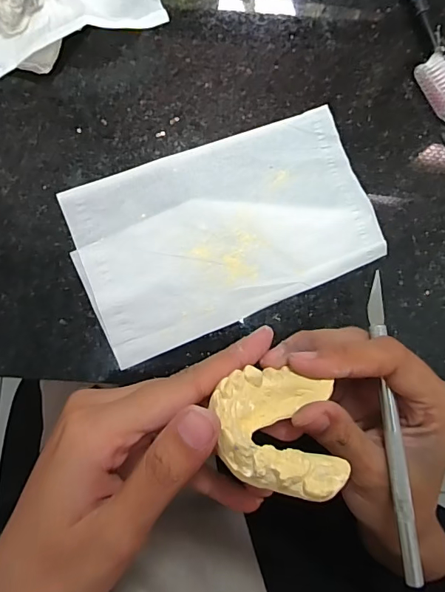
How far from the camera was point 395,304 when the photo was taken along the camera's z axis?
272 mm

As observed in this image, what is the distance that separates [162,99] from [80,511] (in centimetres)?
22.5

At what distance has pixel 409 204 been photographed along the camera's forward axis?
277 mm

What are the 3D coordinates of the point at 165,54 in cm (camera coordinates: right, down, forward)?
(-3.5, -14.7, 27.0)

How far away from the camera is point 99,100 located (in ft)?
0.861

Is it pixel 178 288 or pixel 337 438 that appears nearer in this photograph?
pixel 337 438

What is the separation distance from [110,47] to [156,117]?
0.167 ft

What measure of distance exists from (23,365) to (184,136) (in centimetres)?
16.1

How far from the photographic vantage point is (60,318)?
0.250m

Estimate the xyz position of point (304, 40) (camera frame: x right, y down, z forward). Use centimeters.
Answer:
(5.2, -16.1, 28.0)

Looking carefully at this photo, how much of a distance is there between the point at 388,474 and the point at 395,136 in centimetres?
20.1

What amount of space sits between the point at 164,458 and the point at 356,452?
9.1 centimetres

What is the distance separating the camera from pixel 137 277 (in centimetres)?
25.6

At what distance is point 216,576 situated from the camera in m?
0.266

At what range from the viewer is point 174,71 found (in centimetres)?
27.0

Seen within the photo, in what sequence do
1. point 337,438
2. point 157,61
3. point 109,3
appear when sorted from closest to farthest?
1. point 337,438
2. point 109,3
3. point 157,61

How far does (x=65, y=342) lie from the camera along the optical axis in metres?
0.249

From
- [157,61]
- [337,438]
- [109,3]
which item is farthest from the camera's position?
[157,61]

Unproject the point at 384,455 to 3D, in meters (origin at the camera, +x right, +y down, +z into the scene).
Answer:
(0.075, 0.074, 0.205)

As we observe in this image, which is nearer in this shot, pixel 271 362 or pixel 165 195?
pixel 271 362

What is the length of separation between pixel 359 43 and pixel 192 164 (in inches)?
5.40

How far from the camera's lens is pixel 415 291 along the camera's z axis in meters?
0.273

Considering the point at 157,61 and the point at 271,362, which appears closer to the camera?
the point at 271,362
